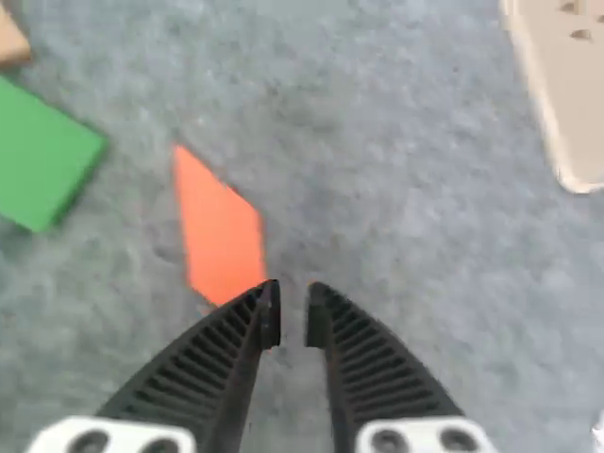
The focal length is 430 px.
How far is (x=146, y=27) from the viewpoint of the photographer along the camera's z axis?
0.163m

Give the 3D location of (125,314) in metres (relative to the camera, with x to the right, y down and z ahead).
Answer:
(-0.059, 0.032, 0.147)

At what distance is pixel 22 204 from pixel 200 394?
0.088 meters

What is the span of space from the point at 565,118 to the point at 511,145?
5.6cm

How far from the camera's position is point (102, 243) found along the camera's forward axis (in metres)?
0.147

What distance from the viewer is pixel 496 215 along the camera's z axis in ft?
0.777

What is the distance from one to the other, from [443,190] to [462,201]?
0.046 ft

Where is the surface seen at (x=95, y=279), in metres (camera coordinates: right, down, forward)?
(-0.068, 0.020, 0.145)

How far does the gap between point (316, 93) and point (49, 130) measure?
0.362 feet

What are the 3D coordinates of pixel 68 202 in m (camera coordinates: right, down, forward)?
(-0.074, -0.006, 0.140)

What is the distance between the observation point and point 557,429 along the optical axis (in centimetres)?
22.6

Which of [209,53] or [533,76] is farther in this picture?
[533,76]

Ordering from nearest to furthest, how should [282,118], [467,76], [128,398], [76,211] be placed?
[128,398] → [76,211] → [282,118] → [467,76]

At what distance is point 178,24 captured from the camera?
17.0 cm

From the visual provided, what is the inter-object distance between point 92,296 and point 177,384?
73 mm

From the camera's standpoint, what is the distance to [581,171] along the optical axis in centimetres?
27.4

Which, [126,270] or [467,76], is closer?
[126,270]

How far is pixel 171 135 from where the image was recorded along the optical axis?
163mm

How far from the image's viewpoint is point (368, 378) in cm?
9.0

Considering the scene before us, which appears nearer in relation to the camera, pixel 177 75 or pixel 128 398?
pixel 128 398

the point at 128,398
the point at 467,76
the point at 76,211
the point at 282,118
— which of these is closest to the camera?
the point at 128,398

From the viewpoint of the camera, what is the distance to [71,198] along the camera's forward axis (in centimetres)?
14.1

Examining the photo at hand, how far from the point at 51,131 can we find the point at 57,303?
55 millimetres
